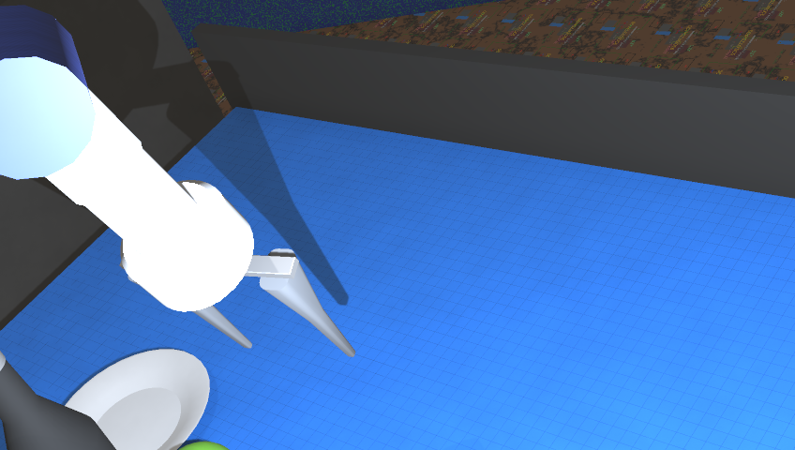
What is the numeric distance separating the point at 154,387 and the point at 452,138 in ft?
1.463

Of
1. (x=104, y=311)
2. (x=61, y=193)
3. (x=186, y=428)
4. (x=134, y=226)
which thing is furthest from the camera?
(x=61, y=193)

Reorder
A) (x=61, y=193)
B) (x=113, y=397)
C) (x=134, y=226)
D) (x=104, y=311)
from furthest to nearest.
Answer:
(x=61, y=193)
(x=104, y=311)
(x=113, y=397)
(x=134, y=226)

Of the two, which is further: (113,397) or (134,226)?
(113,397)

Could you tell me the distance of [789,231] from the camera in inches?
44.26

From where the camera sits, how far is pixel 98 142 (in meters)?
0.584

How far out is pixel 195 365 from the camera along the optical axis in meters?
1.253

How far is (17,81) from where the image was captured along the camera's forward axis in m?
0.530

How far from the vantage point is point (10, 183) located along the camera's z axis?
1524mm

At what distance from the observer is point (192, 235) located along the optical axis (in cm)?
66.0

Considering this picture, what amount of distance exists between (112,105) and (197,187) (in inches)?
38.65

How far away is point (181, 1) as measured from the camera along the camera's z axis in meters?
3.693

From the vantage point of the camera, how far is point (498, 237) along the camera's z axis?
1266 mm

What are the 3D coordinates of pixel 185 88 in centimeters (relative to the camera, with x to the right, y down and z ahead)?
(-29.8, -19.1, 170.2)

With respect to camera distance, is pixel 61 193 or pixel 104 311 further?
pixel 61 193

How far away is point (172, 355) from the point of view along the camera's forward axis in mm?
1279

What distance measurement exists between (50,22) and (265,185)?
3.041 ft

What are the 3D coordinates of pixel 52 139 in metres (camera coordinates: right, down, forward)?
(-0.156, -0.039, 0.549)

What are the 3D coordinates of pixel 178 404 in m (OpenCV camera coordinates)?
(-0.224, 0.183, 1.239)

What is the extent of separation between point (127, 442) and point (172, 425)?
51 millimetres

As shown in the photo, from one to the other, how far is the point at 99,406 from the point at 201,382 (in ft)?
0.411

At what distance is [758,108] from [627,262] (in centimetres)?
19.0
